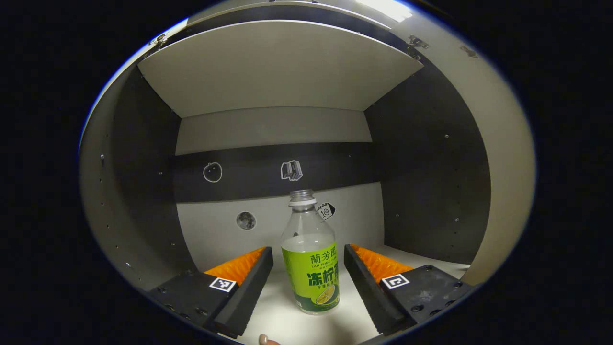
Which is nearer to the camera, would you say: the surface at (397,249) or the surface at (425,183)? The surface at (425,183)
Which is nearer to the camera, would you say: the surface at (235,67) or the surface at (358,245)? The surface at (235,67)
Which is nearer to the camera, would you say: the surface at (378,157) or the surface at (418,199)? The surface at (418,199)
the surface at (386,270) further than 5.7 inches from cam
Reply YES or NO. NO
